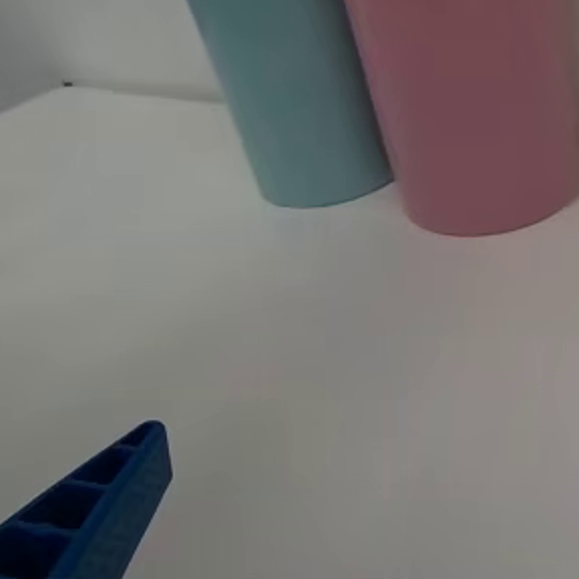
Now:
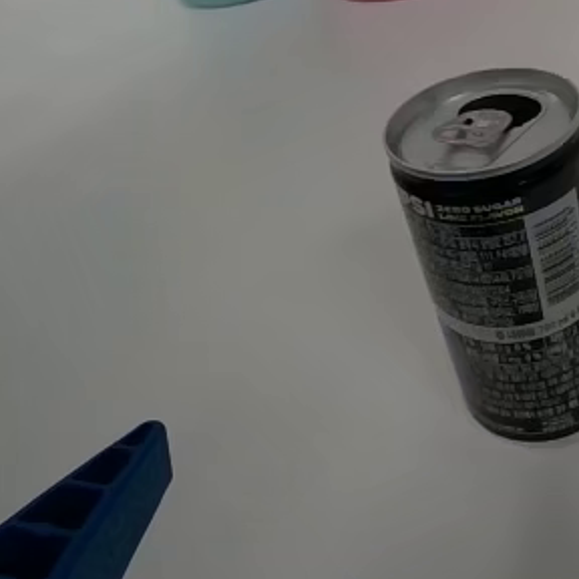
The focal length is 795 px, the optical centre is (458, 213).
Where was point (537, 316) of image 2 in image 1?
out of view
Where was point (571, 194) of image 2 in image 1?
out of view
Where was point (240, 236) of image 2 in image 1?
[287, 558]
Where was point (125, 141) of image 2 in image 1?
[191, 386]
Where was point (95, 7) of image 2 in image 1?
[180, 177]
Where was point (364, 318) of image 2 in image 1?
out of view
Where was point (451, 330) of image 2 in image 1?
out of view
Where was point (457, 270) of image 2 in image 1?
out of view
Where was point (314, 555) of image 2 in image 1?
out of view
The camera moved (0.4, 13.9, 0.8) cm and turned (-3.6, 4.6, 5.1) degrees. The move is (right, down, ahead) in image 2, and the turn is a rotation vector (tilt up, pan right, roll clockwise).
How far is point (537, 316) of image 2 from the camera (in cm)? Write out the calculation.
In image 1: out of view, so can't triangulate
Depth by eye ≈ 20.9 cm
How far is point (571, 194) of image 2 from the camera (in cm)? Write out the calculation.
In image 1: out of view, so can't triangulate
Depth by eye ≈ 19.5 cm
